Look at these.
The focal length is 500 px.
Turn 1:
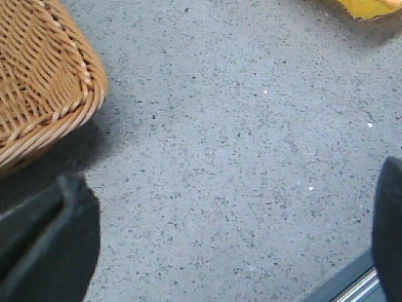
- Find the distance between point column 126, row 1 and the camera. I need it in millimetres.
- 430 millimetres
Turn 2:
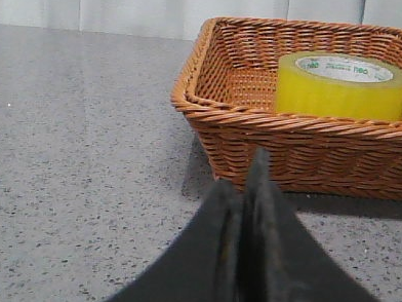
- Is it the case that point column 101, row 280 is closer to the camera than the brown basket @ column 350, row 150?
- Yes
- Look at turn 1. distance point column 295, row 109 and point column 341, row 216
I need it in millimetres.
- 88 millimetres
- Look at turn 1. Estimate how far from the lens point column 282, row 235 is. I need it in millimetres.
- 308 millimetres
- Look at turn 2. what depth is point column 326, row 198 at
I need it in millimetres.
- 342 millimetres
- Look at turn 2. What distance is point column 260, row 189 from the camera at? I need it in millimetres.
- 112 millimetres
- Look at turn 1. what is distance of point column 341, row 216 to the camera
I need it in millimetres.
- 314 millimetres
